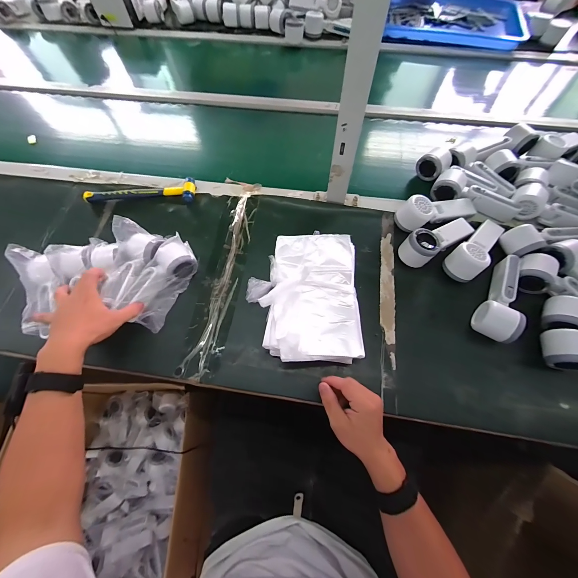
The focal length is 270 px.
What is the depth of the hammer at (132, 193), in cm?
60.5
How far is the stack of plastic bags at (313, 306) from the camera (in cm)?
46.2
